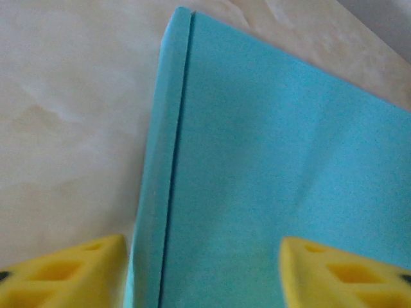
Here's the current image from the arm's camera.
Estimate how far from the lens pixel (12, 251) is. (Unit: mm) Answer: 84 mm
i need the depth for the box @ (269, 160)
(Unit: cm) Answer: 12.9 cm
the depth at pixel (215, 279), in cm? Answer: 10.4 cm
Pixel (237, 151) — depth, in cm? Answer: 12.1 cm
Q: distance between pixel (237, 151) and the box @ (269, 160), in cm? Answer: 2.0 cm
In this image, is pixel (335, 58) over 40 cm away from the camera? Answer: no
